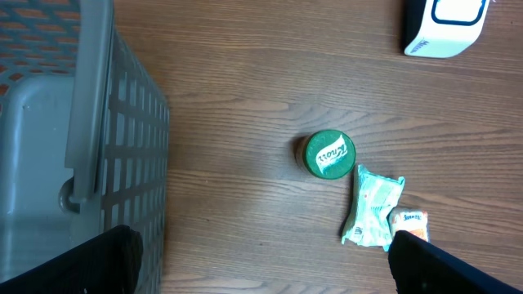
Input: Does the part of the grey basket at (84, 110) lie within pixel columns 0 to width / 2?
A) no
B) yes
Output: B
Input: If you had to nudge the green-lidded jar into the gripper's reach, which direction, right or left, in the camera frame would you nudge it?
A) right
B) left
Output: B
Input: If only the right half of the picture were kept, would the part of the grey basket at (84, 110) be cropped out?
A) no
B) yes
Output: B
